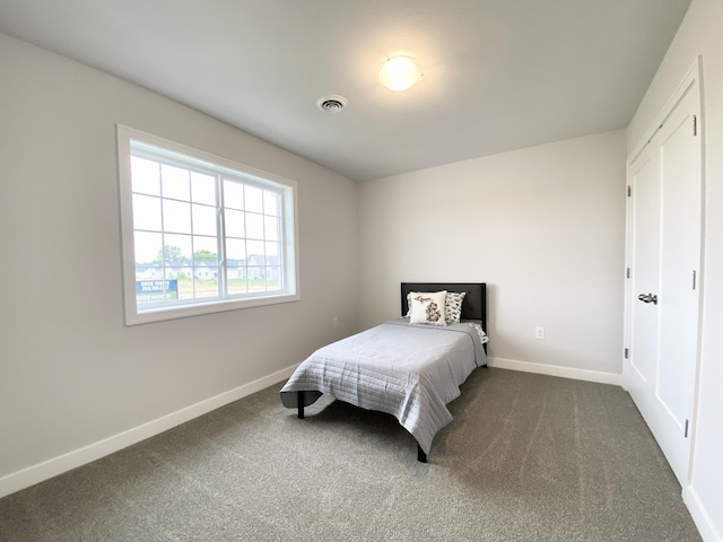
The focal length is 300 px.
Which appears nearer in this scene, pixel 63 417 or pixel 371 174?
pixel 63 417

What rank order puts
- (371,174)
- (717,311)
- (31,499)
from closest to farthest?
(717,311)
(31,499)
(371,174)

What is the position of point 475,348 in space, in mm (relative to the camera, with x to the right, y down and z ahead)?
(1057, 720, 2795)

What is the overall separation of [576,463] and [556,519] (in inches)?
19.9

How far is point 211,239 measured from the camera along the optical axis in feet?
8.27

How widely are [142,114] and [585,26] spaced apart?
8.72 ft

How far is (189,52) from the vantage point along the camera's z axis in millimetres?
1678

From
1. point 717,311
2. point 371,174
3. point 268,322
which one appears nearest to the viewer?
point 717,311

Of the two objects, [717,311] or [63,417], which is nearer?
[717,311]

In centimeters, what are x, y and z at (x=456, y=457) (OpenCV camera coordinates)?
(56, 109, 175)

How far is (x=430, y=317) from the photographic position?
3145 millimetres

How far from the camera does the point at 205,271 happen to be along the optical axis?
8.14ft

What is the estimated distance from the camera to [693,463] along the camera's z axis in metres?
1.35

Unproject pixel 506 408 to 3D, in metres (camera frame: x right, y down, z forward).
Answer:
(1.14, 1.07, 2.35)

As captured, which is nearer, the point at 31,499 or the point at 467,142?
the point at 31,499

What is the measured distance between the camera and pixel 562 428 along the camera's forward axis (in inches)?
80.2

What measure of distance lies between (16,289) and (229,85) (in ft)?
5.45

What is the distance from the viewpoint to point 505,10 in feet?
4.66

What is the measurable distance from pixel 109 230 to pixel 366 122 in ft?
6.51

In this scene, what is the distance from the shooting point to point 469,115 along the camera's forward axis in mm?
2389

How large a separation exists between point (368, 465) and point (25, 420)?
1842mm

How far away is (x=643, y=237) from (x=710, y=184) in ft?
3.50

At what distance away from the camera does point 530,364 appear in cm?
312
